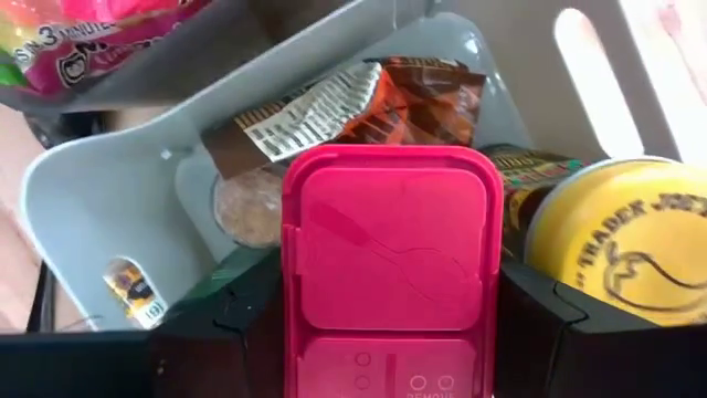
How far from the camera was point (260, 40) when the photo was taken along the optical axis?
0.179 meters

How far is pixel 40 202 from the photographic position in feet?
0.381

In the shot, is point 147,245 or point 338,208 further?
point 147,245

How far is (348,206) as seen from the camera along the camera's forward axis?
0.244 feet

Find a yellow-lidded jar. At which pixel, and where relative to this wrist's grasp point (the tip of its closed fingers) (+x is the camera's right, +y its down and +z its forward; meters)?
(619, 238), offset (0.047, -0.009, -0.033)

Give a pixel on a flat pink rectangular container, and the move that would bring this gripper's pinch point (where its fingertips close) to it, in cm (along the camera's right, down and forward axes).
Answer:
[384, 266], offset (-0.3, -0.4, -3.5)

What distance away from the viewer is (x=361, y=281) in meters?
0.075

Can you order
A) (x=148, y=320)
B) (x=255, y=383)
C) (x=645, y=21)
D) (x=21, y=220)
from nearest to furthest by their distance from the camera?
1. (x=255, y=383)
2. (x=148, y=320)
3. (x=645, y=21)
4. (x=21, y=220)

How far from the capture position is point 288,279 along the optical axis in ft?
0.254

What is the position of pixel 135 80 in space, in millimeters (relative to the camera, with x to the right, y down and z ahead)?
(-79, -43, 132)

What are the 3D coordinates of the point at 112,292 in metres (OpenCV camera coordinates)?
(-0.088, 0.036, 0.132)

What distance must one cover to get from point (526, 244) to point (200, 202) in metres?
0.160

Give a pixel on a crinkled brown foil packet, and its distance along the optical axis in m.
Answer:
[365, 98], 0.141 m

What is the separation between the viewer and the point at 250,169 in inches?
4.92

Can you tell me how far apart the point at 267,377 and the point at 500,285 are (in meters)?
0.053

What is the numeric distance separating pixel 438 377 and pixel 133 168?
0.143 metres

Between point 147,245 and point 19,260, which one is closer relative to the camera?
point 147,245

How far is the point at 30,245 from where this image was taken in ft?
0.666

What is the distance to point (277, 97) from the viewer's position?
6.65 inches

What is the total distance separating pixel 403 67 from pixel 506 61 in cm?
6.7
